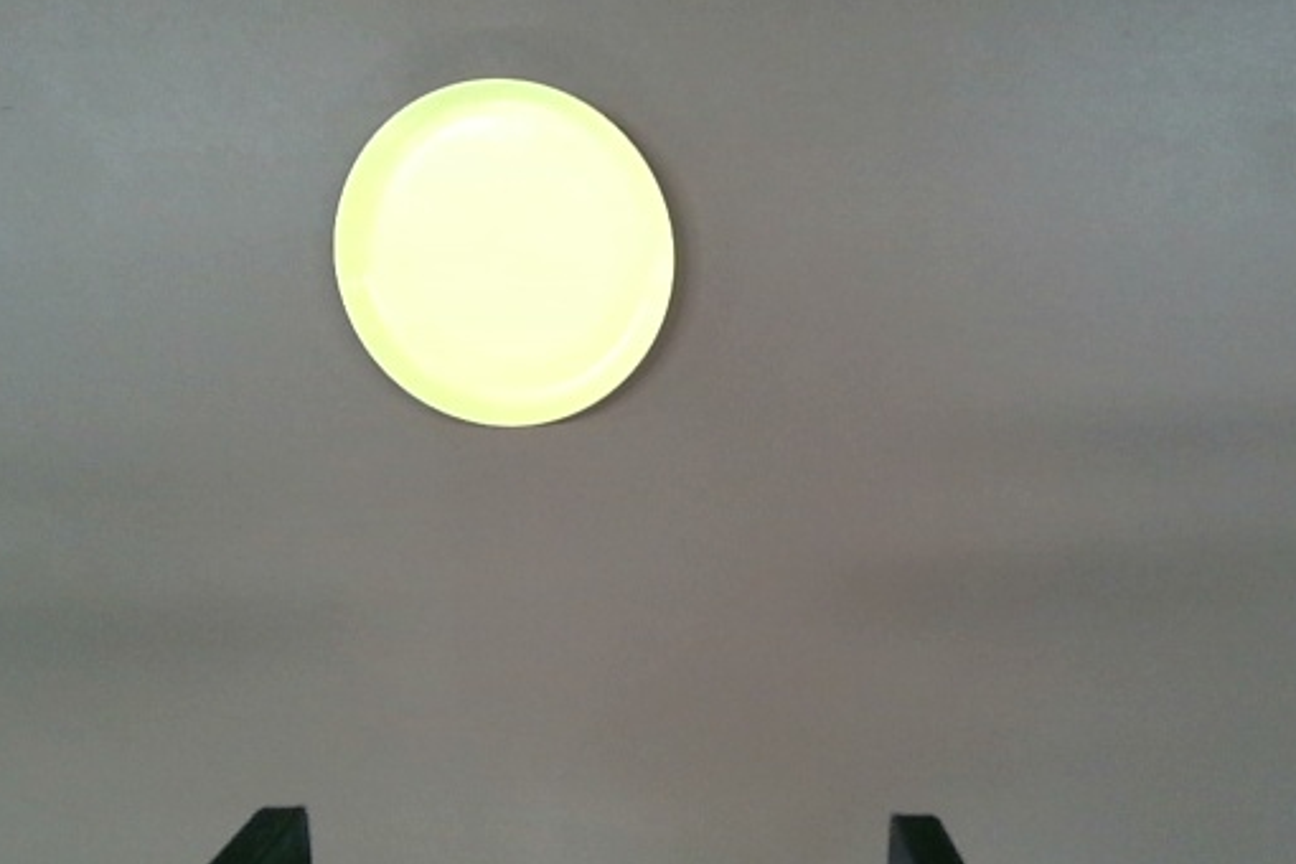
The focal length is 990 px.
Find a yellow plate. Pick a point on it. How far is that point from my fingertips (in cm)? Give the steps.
Where the fingertips would meet: pixel (609, 839), depth ≈ 16.4 cm
Yellow plate: pixel (501, 222), depth ≈ 54.2 cm
Ahead = object depth − fingertip depth = 54.2 − 16.4 = 37.8 cm
Right of the fingertips ≈ -8.4 cm
Down from the fingertips ≈ -20.3 cm
Distance = √(ahead² + right² + down²) = √(37.8² + (-8.4)² + (-20.3)²) = 43.7 cm
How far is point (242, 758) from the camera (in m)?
0.629
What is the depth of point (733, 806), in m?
0.635
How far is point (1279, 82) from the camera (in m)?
0.523
